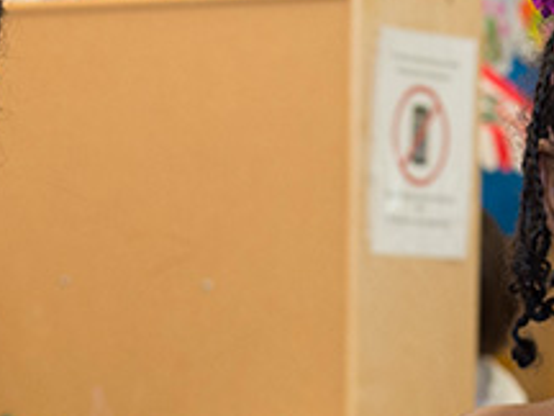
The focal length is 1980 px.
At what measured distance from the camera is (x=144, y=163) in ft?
11.9

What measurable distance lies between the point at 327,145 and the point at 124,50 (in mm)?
474

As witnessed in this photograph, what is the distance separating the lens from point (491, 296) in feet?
12.2

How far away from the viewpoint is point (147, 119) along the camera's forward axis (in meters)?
3.62

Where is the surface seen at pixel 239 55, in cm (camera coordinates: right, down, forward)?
(-7, -27, 351)

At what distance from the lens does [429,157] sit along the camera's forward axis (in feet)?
11.3

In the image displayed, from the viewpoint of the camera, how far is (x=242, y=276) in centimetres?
350

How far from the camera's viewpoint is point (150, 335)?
11.8 ft

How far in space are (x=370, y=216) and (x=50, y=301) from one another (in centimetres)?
70

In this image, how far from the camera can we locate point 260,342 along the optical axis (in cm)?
346

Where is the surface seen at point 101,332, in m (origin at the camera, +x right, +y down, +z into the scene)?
(-0.33, 0.23, 3.65)

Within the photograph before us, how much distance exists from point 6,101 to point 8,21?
0.15 m

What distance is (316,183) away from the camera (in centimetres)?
342

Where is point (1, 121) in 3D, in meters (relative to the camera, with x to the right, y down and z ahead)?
(-0.52, -0.16, 3.70)

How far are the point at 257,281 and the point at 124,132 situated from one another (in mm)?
406

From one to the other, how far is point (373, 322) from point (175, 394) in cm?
43

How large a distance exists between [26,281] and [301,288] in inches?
24.0

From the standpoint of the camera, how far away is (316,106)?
342 centimetres
